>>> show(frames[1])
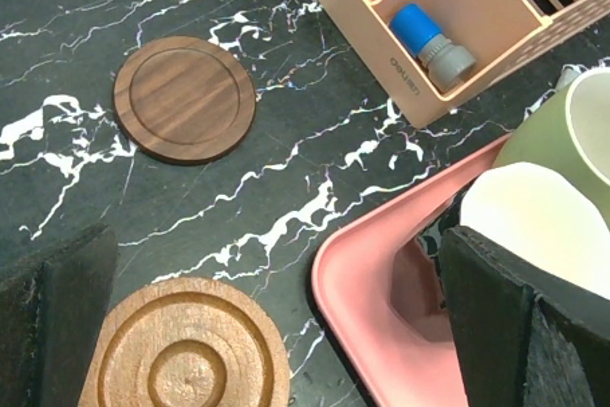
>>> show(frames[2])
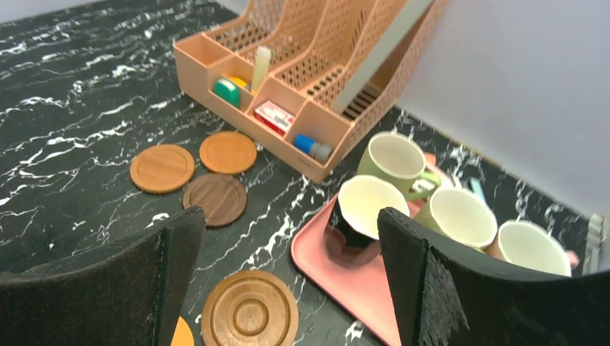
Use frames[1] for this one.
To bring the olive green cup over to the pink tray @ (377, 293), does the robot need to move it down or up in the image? Down.
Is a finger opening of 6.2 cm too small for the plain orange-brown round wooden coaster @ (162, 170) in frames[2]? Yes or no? Yes.
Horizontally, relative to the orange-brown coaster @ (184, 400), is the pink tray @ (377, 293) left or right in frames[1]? Right.
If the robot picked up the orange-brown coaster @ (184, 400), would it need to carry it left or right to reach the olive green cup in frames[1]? Right.
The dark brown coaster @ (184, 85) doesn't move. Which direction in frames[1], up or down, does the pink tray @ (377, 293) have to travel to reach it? Up.
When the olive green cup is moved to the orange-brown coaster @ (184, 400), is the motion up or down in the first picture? Down.
